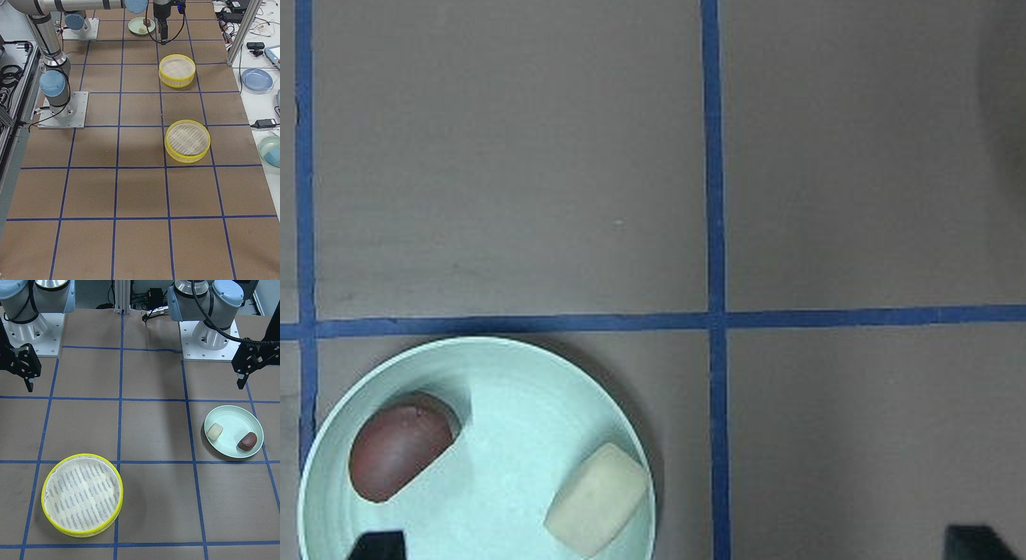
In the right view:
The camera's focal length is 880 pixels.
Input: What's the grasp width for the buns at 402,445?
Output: 4.0 cm
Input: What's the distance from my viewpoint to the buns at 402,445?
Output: 47.5 cm
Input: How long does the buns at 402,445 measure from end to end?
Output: 6.3 cm
